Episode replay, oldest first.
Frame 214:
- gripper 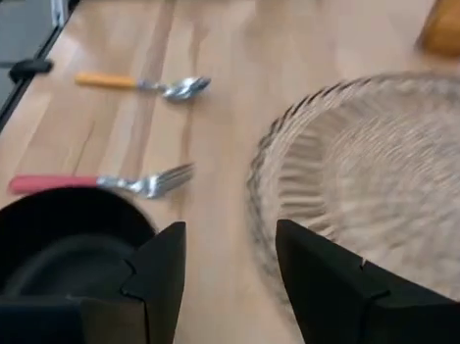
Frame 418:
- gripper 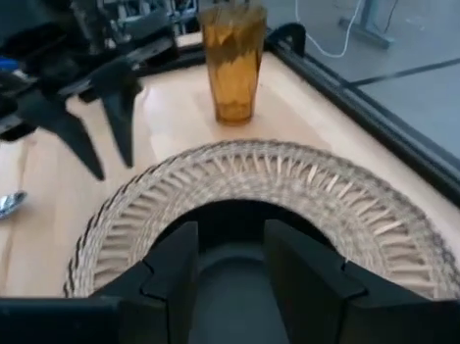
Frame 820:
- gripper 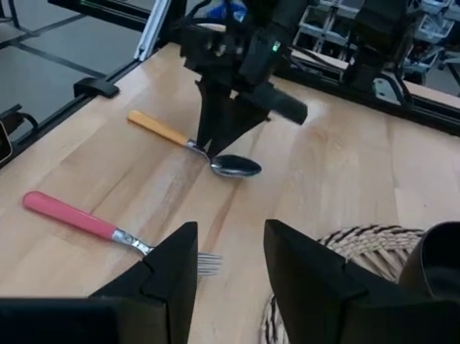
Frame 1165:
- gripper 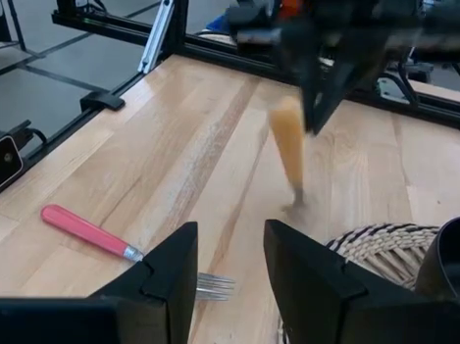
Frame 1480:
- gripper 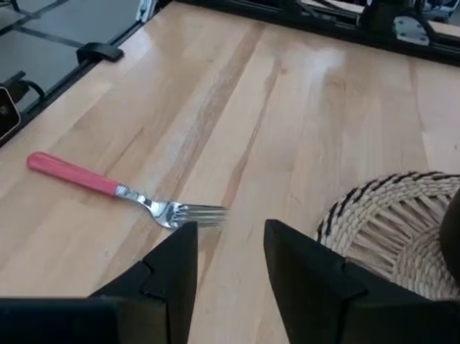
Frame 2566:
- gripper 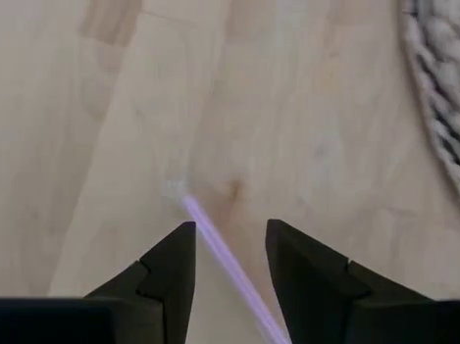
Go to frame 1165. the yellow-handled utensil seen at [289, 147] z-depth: 10.5in
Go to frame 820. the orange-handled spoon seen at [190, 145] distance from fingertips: 11.7in
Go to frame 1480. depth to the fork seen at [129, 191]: 10.8in
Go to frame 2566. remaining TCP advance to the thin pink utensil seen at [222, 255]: 1.5in
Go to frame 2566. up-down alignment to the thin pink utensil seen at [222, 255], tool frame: down 1.3in
